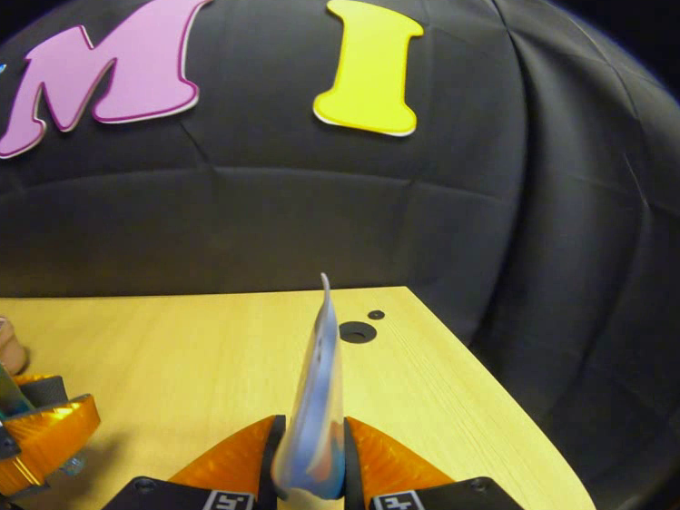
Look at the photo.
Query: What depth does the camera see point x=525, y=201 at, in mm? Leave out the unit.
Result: 520
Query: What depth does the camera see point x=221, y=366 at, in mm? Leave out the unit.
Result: 288
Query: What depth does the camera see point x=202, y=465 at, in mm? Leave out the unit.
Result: 65
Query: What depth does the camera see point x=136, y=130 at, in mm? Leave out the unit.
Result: 279
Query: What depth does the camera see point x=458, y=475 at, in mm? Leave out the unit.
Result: 158
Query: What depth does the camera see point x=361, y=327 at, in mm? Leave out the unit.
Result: 400
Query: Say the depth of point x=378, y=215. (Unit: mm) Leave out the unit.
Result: 459
